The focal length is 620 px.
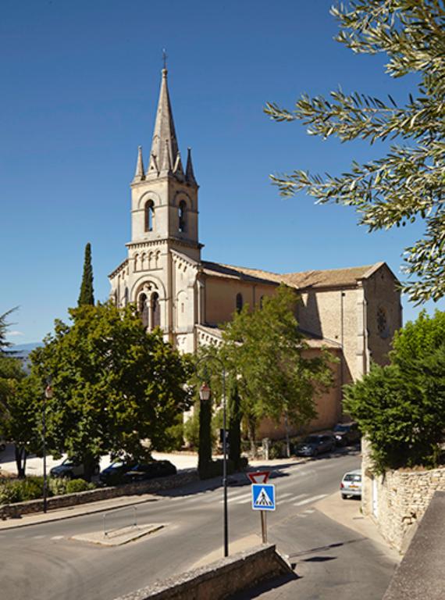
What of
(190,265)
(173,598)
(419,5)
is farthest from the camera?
(190,265)

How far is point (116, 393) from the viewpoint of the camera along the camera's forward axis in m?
29.9

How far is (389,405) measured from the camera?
20.8 m

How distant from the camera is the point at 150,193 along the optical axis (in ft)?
163

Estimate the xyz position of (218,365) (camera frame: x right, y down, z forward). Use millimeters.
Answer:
(-280, 4247, 40562)

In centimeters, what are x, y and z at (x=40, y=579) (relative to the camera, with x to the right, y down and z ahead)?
(-484, 745, 1661)

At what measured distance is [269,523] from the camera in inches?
945

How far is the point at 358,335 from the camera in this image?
52.9m

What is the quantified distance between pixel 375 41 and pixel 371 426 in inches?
592

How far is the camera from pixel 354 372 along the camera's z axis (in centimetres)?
5303

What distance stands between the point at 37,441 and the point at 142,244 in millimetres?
22436

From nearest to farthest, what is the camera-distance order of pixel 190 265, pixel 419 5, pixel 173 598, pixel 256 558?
pixel 419 5 < pixel 173 598 < pixel 256 558 < pixel 190 265

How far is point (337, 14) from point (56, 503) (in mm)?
24504

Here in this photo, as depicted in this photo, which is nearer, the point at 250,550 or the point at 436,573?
the point at 436,573

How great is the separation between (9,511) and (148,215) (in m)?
29.6

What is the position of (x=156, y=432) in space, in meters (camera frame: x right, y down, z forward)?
(-3.25, 6.51, 30.64)

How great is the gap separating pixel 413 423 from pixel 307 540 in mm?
5336

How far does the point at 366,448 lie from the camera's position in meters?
24.2

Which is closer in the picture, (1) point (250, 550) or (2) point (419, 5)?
(2) point (419, 5)

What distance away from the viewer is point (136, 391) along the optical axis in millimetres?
31047

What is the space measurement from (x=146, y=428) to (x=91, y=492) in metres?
3.87

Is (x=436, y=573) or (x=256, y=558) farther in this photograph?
(x=256, y=558)

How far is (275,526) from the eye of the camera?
76.4ft
